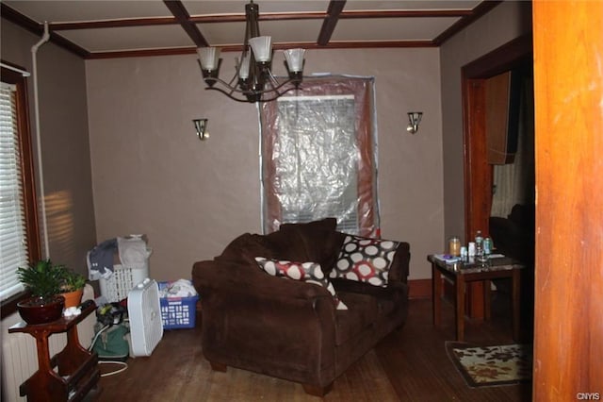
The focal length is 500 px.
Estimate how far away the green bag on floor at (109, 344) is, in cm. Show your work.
Edges: (120, 323), (120, 360)
Actual size ≈ 28.5 cm
Size in pixels = 360 − 323 = 37 px
Distance = focal length × actual size ÷ size in pixels = 500 × 28.5 ÷ 37 = 385.1 cm
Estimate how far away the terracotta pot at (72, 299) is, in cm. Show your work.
Edges: (61, 294), (82, 294)
Actual size ≈ 13.3 cm
Size in pixels = 82 − 61 = 21 px
Distance = focal length × actual size ÷ size in pixels = 500 × 13.3 ÷ 21 = 316.7 cm
